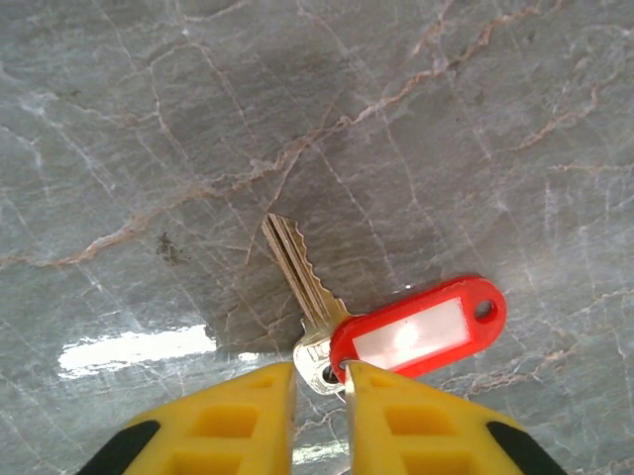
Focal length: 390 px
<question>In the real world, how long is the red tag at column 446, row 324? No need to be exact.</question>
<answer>5 centimeters.</answer>
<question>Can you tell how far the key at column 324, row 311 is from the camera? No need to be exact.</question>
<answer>10 centimeters.</answer>
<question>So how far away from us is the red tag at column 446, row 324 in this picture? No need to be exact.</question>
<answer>10 centimeters.</answer>
